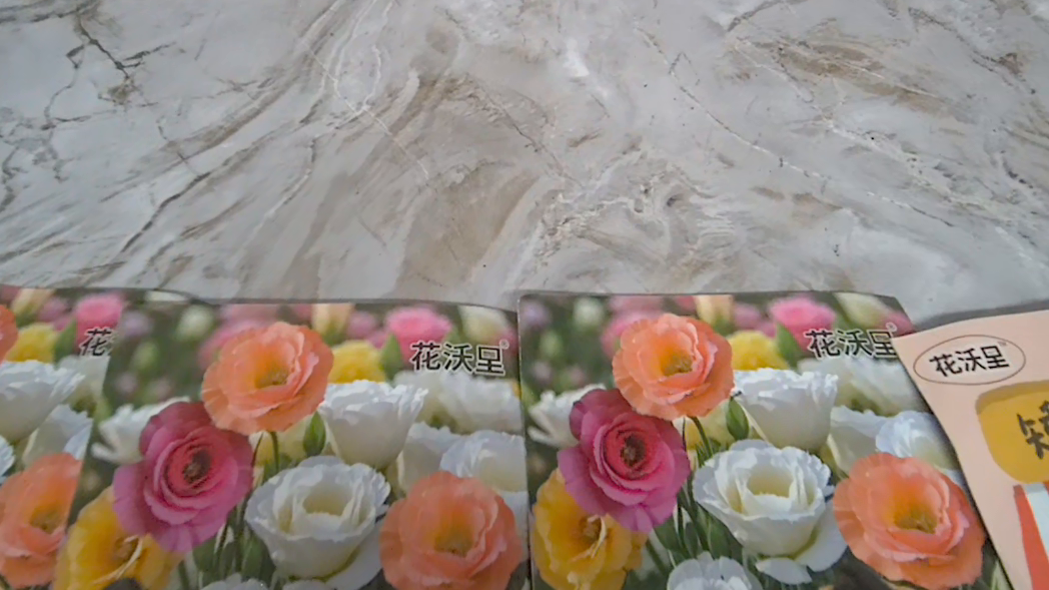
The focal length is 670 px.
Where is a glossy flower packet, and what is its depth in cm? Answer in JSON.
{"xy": [7, 447], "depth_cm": 17.9}
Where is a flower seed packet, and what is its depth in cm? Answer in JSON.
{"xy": [741, 456], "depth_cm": 17.6}
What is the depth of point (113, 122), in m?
0.253
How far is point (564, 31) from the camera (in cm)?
28.2
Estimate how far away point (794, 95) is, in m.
0.257
